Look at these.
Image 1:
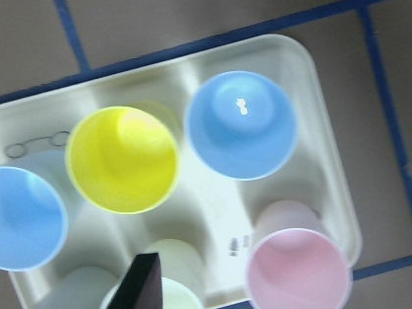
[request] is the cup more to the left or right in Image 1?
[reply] Right.
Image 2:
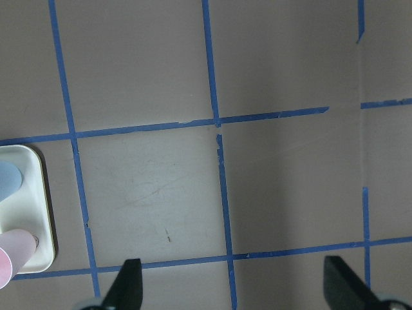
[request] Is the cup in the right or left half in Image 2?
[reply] Left.
